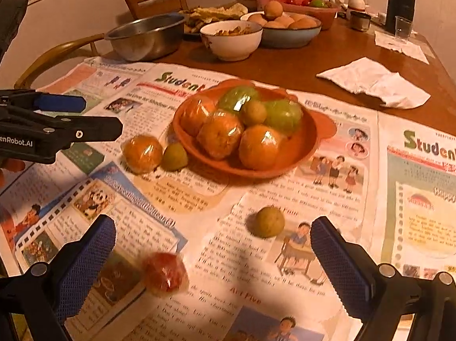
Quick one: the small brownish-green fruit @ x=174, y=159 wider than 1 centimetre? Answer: yes
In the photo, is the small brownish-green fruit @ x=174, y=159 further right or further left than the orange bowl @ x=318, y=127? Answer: left
